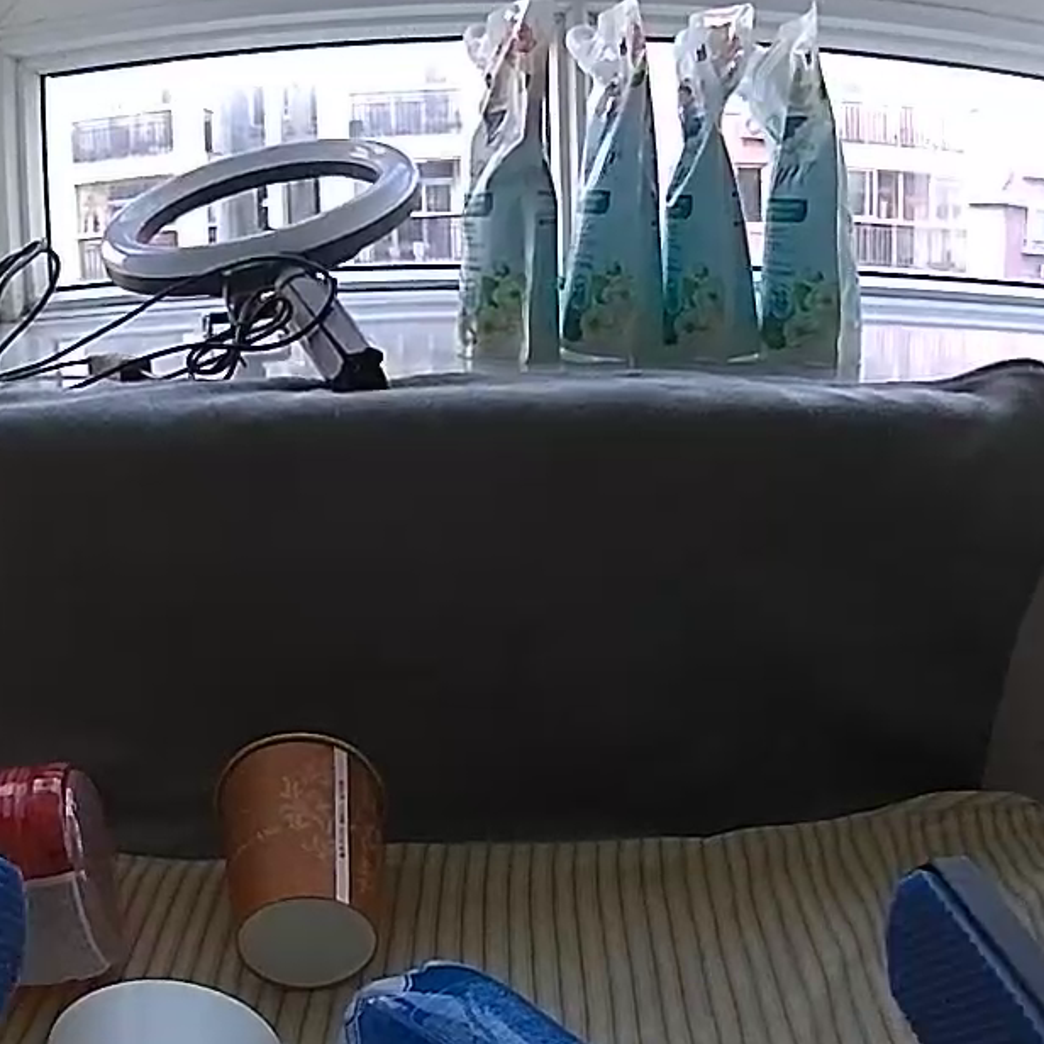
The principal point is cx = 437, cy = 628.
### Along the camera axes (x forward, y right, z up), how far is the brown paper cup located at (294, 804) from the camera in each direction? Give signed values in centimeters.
(38.3, -5.8, -8.9)

